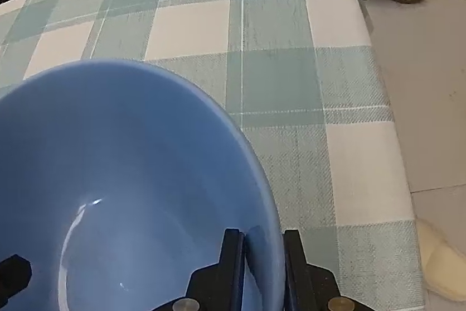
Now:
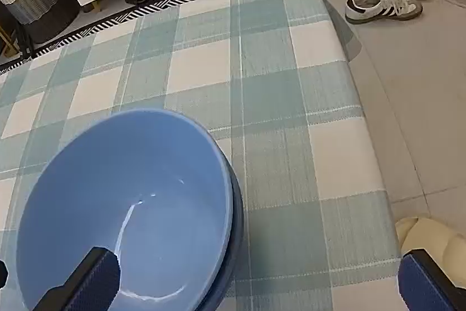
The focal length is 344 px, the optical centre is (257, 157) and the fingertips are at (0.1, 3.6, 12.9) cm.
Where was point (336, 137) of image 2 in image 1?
[360, 144]
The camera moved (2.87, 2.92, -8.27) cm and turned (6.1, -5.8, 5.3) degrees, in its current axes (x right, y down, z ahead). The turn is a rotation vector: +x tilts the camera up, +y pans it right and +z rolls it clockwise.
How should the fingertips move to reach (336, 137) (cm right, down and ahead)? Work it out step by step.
In image 1: (360, 144)
Lens distortion: small
Without the rotation = (360, 144) rotated by (-6.1, 5.8, -5.3) degrees = (399, 169)
Disparity in x = 399 − 336 = 63 px
Pixels from centre = 399 − 257 = 142 px
Depth = (focal length × move right − pixels from centre × move ahead) ÷ disparity = (344 × 2.87 − 142 × (-8.27)) ÷ 63 = (987.28 − (-1174.34)) ÷ 63 = 2161.62 ÷ 63 = 34.3 cm
Right of the camera ≈ 8.1 cm
Down from the camera ≈ -2.1 cm
Offset = (right, down, depth) − fingertips = (8.1, -2.1, 34.3) − (0.1, 3.6, 12.9) = (8.0, -5.7, 21.4) cm
Would closing now pinch that exact spot? no
